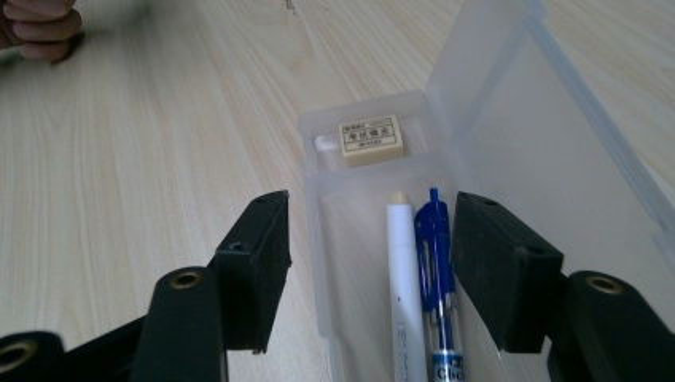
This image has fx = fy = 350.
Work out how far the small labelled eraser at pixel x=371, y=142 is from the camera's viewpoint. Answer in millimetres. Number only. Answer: 186
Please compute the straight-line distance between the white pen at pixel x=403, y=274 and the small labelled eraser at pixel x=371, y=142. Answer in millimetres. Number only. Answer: 72
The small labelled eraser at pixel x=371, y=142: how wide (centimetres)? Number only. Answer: 3.2
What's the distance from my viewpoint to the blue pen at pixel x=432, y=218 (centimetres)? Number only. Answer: 16.2
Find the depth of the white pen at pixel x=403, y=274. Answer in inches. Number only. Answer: 5.9
